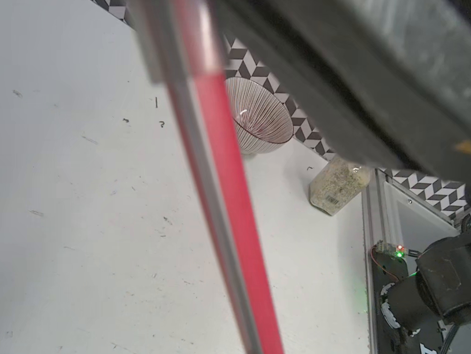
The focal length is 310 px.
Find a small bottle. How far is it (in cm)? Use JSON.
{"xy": [342, 177], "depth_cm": 44.3}
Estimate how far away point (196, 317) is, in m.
0.296
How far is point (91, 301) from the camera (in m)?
0.257
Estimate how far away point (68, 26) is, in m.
0.403
